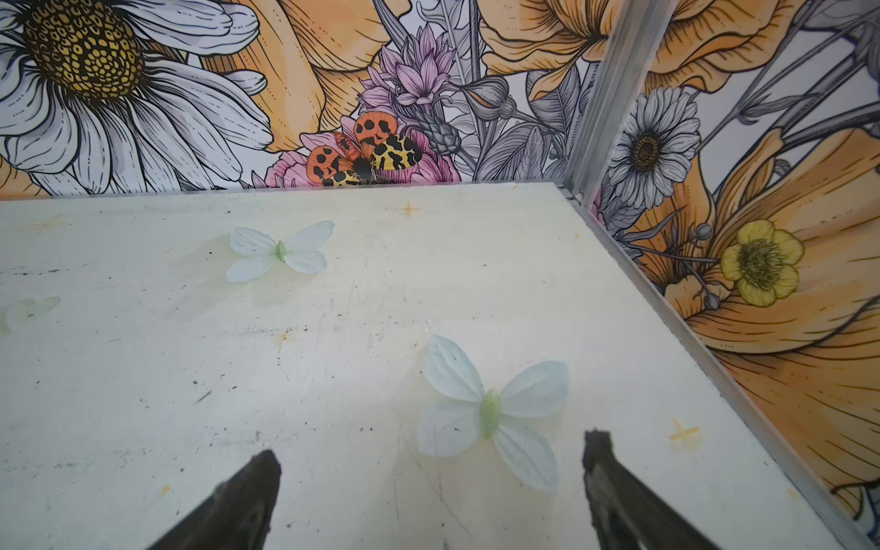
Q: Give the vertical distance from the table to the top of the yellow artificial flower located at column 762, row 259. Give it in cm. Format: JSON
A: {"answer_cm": 5.8}
